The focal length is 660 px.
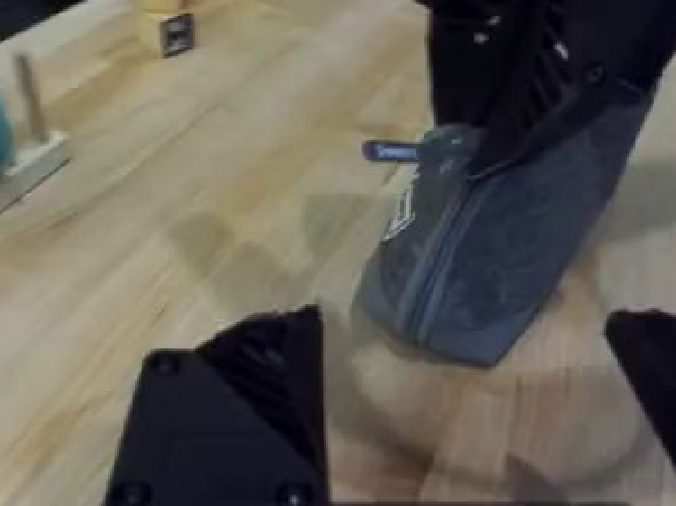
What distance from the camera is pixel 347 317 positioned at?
32.9 cm

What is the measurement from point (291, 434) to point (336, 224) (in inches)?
10.34

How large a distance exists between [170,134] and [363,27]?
0.750 ft

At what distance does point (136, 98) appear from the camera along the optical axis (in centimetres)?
45.6

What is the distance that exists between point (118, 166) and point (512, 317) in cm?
24.8

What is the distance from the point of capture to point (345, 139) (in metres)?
0.446

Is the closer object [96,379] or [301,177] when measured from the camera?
[96,379]

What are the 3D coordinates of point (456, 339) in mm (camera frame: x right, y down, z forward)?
(54, 39, 299)

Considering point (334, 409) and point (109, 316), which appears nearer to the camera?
point (334, 409)

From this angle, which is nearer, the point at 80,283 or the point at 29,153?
the point at 80,283

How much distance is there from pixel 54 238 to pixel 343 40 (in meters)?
0.307

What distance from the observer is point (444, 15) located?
24.6 cm

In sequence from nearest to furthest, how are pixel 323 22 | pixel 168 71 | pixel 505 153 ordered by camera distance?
pixel 505 153
pixel 168 71
pixel 323 22

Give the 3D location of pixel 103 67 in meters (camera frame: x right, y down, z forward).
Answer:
(-0.171, -0.136, 0.479)

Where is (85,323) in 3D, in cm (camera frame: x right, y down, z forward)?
(-12.0, 3.3, 30.8)

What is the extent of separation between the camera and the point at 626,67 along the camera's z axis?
0.203 metres

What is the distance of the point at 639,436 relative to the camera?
0.296 metres

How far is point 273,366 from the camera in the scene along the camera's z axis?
0.142 meters

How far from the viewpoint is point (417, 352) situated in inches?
12.50

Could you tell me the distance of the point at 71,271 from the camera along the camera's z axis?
331 mm

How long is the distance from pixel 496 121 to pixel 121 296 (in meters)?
0.196

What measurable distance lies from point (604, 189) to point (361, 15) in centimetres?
33.5

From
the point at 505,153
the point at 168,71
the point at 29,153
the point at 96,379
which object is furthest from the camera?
the point at 168,71
